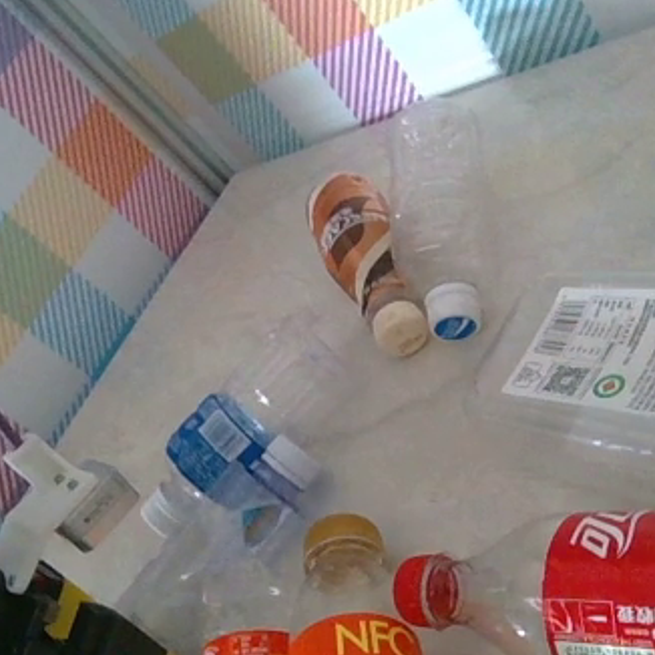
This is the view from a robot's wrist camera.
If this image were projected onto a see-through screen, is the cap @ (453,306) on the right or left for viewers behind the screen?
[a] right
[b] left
[b] left
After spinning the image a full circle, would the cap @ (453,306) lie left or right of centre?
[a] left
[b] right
[b] right
